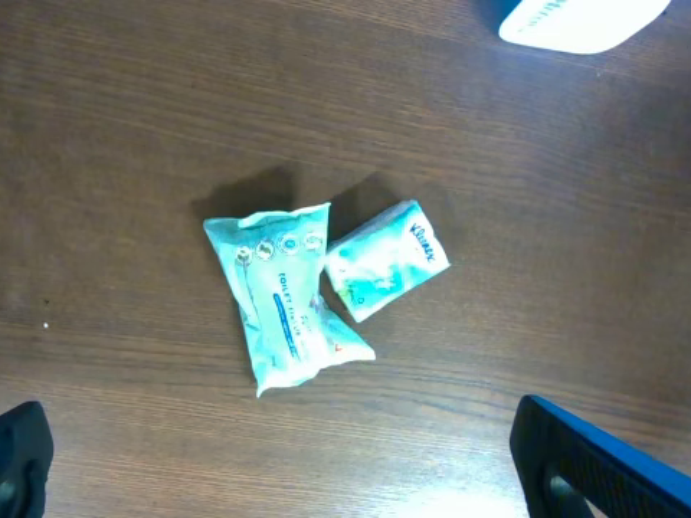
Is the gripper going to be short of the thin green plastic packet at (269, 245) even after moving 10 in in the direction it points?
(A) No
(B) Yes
(A)
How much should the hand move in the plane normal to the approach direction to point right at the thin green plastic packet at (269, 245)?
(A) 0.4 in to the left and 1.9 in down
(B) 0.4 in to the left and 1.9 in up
(A)
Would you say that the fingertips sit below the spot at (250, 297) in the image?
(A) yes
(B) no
(A)
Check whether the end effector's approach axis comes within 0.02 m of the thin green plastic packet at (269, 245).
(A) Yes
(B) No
(B)
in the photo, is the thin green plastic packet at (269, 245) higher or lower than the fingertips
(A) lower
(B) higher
(B)
